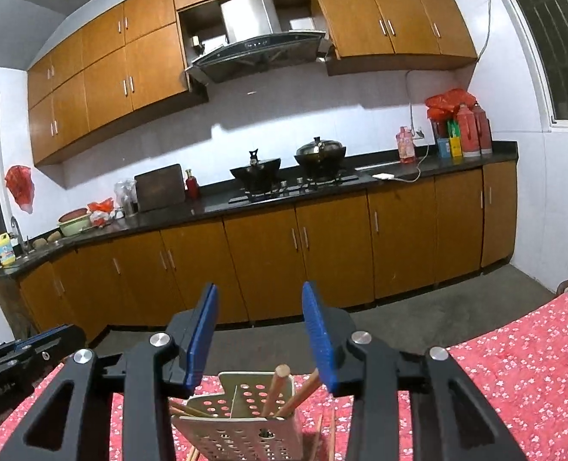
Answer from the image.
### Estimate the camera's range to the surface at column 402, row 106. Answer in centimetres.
165.6 centimetres

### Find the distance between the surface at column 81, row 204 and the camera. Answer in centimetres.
190.5 centimetres

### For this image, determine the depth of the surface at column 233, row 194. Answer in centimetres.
161.9 centimetres

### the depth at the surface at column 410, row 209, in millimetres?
1299 millimetres

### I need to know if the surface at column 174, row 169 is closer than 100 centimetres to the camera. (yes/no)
no

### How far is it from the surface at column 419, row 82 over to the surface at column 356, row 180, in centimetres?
110.9 centimetres

